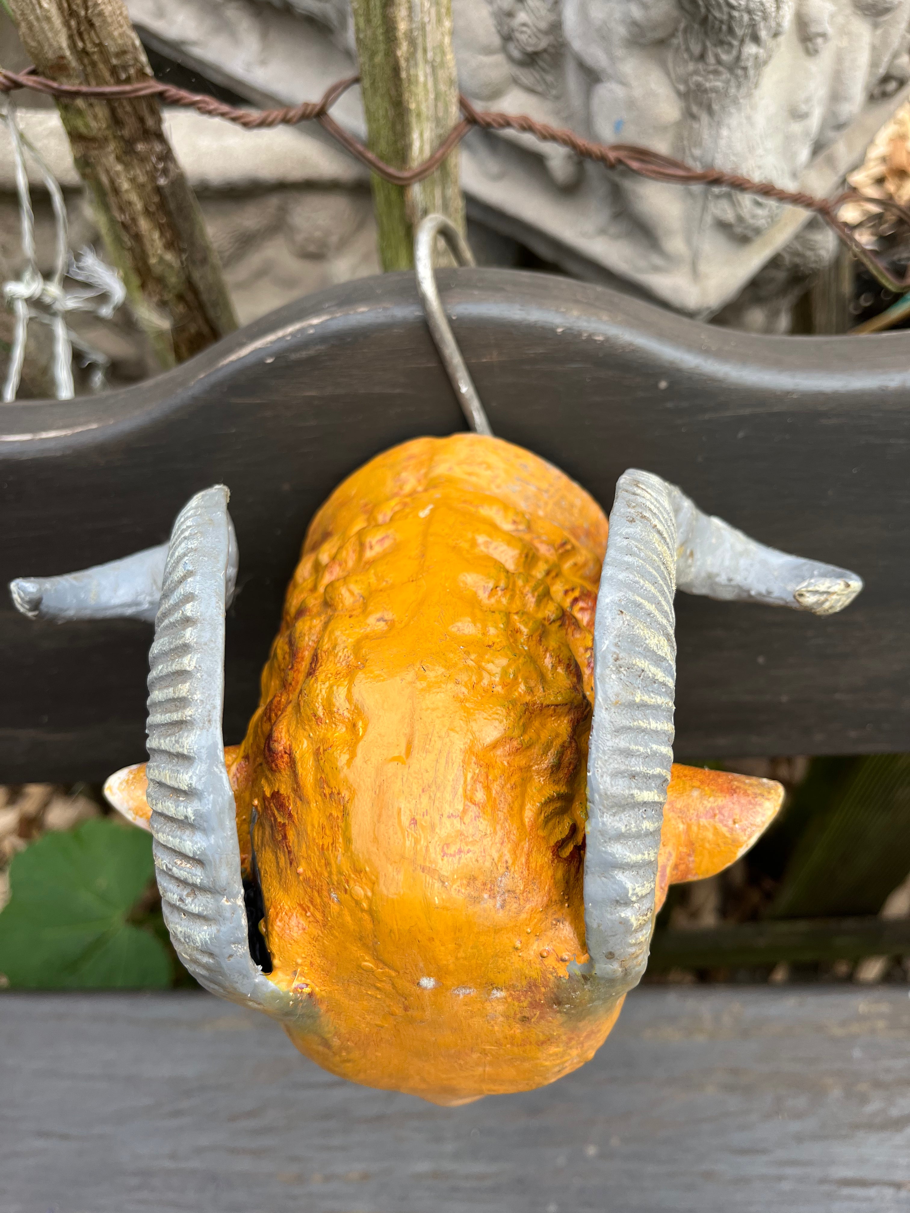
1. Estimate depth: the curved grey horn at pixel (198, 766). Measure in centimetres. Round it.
24 cm.
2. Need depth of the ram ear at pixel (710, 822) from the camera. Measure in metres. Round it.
0.29 m.
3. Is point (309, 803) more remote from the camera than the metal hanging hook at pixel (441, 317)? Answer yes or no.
No.
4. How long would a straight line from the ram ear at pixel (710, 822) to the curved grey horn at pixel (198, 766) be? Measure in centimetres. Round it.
13 cm.
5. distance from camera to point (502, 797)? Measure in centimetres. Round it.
26 cm.
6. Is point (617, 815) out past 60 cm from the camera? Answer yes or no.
No.
